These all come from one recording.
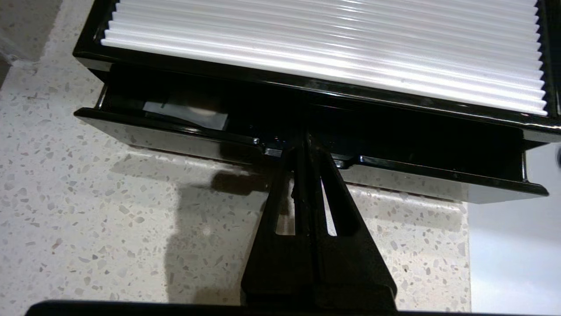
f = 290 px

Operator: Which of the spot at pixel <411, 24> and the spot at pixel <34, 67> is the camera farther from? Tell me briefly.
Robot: the spot at pixel <34, 67>
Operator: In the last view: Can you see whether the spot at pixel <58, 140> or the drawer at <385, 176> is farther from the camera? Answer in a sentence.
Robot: The spot at pixel <58, 140> is farther.
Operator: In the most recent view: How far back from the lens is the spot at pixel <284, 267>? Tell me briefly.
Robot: Depth: 7.2 cm.
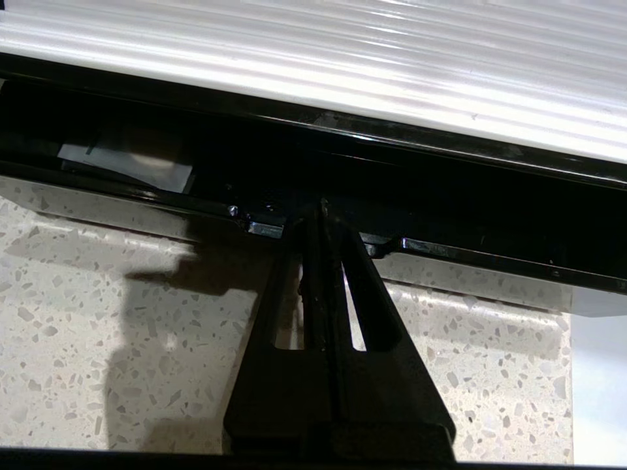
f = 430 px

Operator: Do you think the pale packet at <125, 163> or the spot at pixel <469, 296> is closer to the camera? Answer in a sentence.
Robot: The pale packet at <125, 163> is closest.
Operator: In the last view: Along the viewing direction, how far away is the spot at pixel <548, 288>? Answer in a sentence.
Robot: I'd say 12.7 cm.
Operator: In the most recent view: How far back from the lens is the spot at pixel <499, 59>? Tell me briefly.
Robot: Somewhere near 12.0 cm.
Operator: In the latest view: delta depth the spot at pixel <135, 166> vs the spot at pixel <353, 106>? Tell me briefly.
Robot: 3.6 cm more distance.
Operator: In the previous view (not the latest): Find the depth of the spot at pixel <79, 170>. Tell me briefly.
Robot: 17.6 cm from the camera.
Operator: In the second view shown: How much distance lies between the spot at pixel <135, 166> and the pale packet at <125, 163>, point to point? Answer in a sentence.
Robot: I get 0.4 cm.
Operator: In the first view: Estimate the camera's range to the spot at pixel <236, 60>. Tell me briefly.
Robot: Close to 12.0 cm.
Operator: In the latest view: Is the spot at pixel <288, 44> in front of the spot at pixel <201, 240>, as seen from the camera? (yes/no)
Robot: Yes.
